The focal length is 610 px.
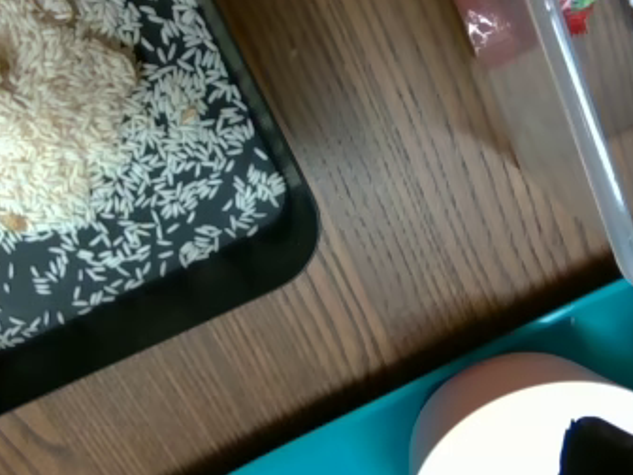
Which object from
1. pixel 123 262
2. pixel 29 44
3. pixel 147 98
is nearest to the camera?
pixel 29 44

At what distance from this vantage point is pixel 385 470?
0.306 meters

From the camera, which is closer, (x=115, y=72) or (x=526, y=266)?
(x=115, y=72)

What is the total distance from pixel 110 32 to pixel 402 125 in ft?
0.393

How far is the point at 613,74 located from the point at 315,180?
0.419 ft

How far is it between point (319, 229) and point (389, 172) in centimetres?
3.9

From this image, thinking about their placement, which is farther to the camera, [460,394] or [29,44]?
[460,394]

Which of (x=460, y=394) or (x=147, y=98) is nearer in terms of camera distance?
(x=147, y=98)

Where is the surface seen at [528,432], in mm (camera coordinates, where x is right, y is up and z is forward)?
(101, -93, 303)

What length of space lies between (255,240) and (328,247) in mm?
33

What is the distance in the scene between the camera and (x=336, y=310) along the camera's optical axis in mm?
278

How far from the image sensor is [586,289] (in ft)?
0.946

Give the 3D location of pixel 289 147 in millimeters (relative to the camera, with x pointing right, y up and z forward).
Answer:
(-11, 36, 247)

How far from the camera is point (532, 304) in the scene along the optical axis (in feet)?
0.943

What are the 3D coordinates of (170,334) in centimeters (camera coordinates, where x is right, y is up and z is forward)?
(-6.0, -4.0, 24.9)

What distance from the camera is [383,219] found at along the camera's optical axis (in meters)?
0.266

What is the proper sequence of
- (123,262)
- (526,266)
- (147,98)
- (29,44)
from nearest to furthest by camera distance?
(29,44) < (147,98) < (123,262) < (526,266)

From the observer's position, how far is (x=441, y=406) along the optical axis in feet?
0.879

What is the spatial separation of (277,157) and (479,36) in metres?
0.091

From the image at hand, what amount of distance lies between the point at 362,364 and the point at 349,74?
133mm

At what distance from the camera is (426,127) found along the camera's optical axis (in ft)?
0.834

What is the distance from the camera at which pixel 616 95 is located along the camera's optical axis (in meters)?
0.258

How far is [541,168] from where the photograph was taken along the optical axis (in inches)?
10.43
